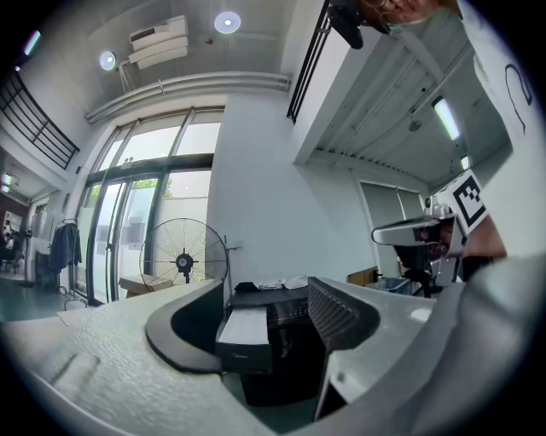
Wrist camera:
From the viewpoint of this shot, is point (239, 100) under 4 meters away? yes
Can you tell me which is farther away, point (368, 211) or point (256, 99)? point (256, 99)
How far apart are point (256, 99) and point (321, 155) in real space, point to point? 2.21 meters
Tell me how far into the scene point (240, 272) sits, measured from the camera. 1.32 meters
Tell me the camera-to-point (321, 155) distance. 1.94 meters
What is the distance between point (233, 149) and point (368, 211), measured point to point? 2.41 meters
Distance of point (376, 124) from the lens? 1.40 meters
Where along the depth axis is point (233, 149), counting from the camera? 1.83 meters
